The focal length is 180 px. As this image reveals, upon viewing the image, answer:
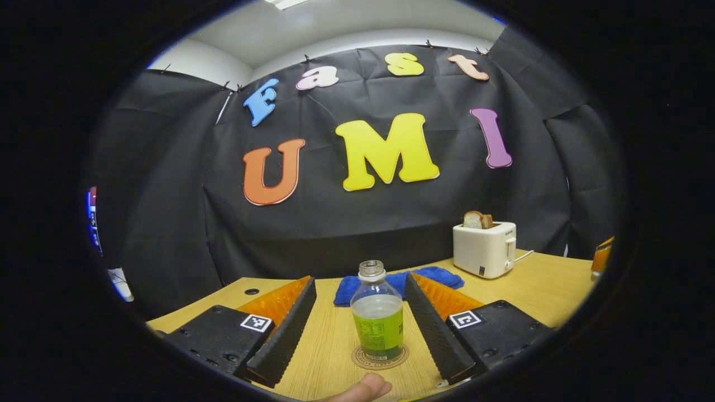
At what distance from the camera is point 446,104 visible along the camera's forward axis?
547 millimetres

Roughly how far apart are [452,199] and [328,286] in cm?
50.3

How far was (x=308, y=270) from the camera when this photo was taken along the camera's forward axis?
22.33 inches

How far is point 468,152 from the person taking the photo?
523mm

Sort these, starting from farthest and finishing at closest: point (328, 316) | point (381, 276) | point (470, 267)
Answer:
point (470, 267) → point (328, 316) → point (381, 276)

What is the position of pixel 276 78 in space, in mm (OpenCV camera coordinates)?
(-457, -815, 689)

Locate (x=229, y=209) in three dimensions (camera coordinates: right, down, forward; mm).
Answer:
(-525, 19, 602)

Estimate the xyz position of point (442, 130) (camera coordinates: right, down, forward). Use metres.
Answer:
(0.306, -0.306, 0.542)

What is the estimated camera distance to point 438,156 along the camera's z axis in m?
0.54

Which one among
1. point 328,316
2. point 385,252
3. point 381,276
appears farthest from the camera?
point 385,252

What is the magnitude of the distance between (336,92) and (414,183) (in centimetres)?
53.9

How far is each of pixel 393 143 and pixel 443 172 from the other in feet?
0.65

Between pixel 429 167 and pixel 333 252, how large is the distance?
0.44 m

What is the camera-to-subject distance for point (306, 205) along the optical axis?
56.9cm

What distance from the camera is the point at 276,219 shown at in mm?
578

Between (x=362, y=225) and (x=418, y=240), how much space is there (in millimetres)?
187

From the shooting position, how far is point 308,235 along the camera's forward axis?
21.99 inches

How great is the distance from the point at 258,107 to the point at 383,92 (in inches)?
24.34

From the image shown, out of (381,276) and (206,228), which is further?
(206,228)

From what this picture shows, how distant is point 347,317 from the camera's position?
1.029 ft

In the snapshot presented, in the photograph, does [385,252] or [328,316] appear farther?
[385,252]

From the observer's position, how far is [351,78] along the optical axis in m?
0.61

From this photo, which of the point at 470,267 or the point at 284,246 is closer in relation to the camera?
the point at 470,267
